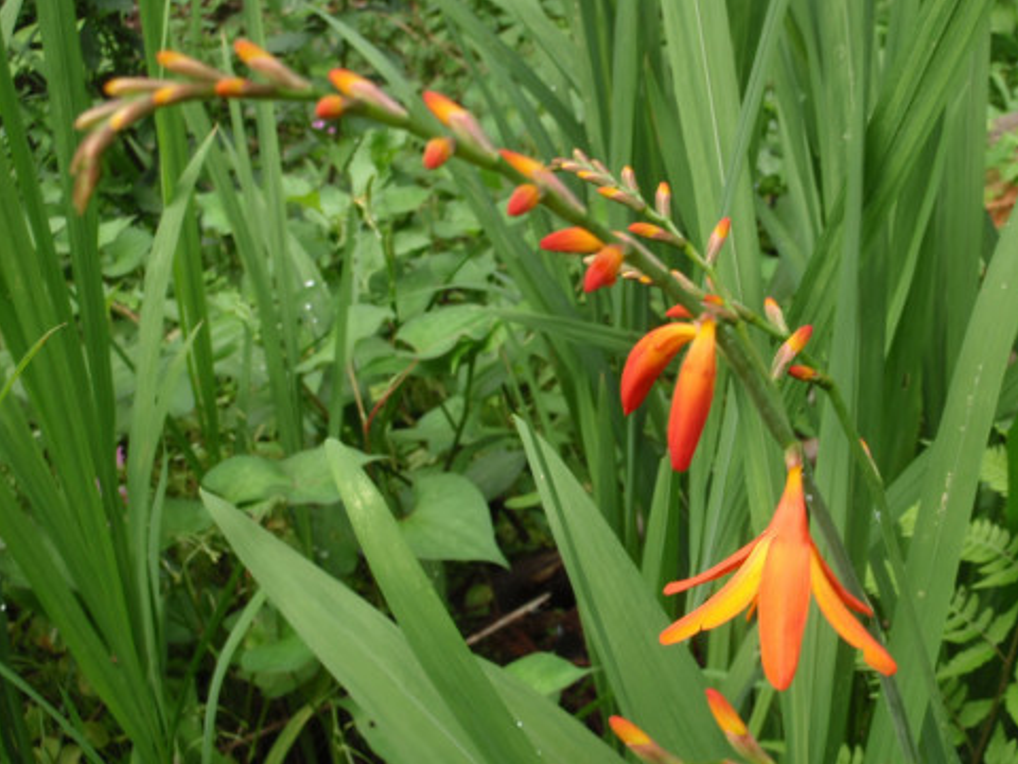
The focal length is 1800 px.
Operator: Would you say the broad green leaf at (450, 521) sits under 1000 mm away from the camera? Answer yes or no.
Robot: Yes.
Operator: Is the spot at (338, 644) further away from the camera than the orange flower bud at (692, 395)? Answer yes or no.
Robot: Yes.
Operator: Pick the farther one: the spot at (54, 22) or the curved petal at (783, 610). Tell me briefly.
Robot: The spot at (54, 22) is farther.
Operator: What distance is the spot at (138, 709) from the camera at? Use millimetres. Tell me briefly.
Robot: I'd say 475 mm.
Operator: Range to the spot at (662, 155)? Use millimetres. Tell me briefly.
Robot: Roughly 531 mm.
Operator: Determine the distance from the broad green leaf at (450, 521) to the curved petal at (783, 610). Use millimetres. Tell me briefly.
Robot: Somewhere around 236 mm.
